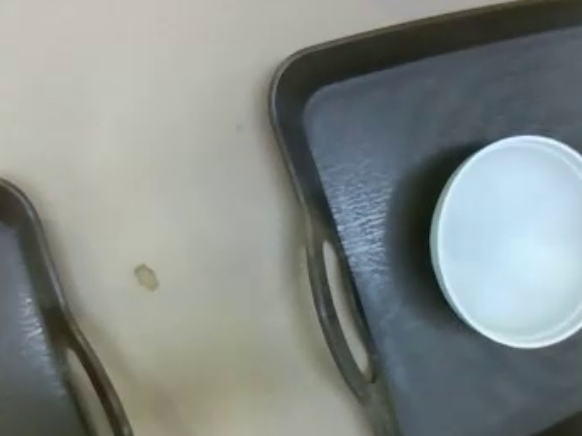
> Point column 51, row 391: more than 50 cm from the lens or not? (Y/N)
N
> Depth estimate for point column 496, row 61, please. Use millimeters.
369 mm
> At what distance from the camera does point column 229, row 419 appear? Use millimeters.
341 mm
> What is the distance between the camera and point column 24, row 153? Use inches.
13 in
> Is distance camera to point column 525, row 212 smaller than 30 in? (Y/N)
Y
